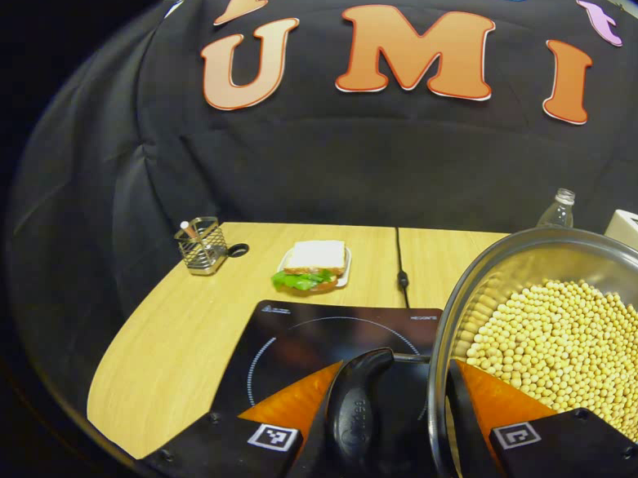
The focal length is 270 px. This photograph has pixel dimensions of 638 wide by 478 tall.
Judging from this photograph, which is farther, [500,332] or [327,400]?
[500,332]

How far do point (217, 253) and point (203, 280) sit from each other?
7.5 centimetres

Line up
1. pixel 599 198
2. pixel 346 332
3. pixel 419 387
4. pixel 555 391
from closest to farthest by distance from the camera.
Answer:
pixel 555 391, pixel 419 387, pixel 346 332, pixel 599 198

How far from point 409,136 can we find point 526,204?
1.177 feet

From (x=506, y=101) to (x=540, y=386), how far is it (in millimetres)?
613

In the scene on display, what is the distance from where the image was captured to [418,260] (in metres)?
0.49

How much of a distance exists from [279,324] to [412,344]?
180 millimetres

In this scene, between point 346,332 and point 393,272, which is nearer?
point 346,332

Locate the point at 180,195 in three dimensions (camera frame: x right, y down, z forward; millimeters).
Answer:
(-455, -155, 733)

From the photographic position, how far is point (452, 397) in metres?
0.08

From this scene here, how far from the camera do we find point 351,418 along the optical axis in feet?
0.27

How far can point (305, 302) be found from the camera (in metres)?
0.42

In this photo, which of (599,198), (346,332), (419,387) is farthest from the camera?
(599,198)

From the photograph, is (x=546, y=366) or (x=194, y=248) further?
(x=194, y=248)

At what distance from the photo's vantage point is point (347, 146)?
0.56 meters

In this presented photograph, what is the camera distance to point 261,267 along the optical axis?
1.729 ft

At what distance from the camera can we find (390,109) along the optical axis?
486mm

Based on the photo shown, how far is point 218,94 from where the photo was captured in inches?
22.27

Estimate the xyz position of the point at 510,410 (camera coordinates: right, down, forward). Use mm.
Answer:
(67, 78, 57)

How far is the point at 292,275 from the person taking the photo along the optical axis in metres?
0.46

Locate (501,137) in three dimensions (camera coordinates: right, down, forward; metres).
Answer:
(0.392, -0.274, 0.434)

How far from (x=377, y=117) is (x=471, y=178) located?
10.76 inches

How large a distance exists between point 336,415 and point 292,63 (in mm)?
686
